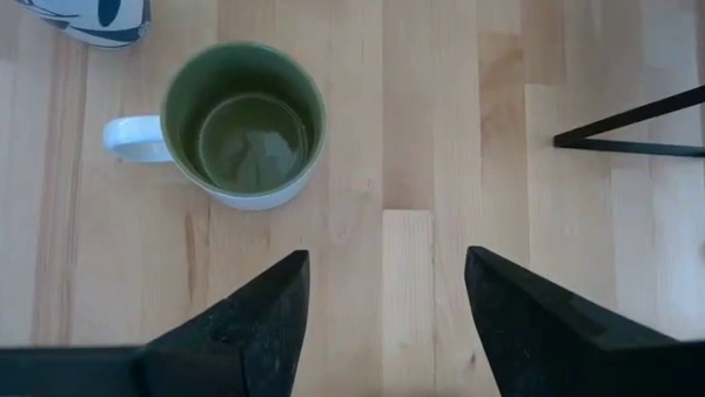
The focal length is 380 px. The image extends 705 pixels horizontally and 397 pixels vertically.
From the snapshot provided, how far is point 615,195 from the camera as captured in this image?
1.238 feet

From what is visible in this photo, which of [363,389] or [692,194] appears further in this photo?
[692,194]

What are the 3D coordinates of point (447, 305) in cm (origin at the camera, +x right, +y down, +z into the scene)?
(8.3, 9.4, 33.4)

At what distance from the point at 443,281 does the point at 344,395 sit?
0.126m

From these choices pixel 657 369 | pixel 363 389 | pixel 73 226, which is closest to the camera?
pixel 657 369

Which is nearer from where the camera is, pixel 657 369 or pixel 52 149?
pixel 657 369

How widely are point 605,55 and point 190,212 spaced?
16.74 inches

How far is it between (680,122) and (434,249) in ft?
1.010

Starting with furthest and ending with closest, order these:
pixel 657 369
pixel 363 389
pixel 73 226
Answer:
pixel 363 389 > pixel 73 226 > pixel 657 369

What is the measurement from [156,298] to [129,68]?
0.594 ft

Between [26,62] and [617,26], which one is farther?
[617,26]

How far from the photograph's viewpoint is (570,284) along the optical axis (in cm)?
35.9

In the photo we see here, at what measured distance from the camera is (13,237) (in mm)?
274

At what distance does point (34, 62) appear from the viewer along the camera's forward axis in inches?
11.31

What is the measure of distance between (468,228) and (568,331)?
0.289 meters

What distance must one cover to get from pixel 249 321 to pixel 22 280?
12.03 inches

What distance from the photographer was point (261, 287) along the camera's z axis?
0.079 meters

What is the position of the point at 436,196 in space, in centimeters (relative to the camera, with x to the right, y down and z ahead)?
(7.5, -0.2, 34.1)

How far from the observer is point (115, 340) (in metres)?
0.281

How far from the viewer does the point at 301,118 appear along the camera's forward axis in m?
0.299

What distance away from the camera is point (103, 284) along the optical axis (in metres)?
0.282

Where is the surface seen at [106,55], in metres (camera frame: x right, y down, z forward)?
(-0.193, -0.112, 0.298)

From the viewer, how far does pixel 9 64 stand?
284 mm
